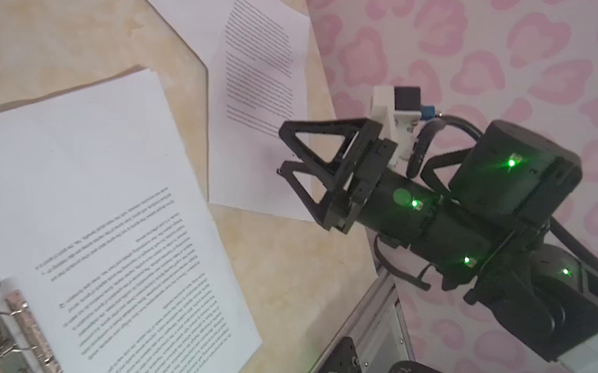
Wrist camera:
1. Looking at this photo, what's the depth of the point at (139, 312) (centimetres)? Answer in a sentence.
The scene depth at the point at (139, 312) is 29.8 cm.
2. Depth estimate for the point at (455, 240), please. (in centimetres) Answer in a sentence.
The camera sees the point at (455, 240) at a depth of 36.7 cm.
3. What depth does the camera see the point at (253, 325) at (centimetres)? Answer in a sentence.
The distance from the camera to the point at (253, 325) comes out to 41.8 cm.
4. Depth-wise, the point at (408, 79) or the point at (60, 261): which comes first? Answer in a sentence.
Of the point at (408, 79) and the point at (60, 261), the one in front from the camera's view is the point at (60, 261).
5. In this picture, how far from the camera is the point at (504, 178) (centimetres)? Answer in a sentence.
The point at (504, 178) lies at roughly 33.9 cm from the camera.
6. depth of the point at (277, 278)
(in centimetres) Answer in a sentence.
The camera is separated from the point at (277, 278) by 47.7 cm.
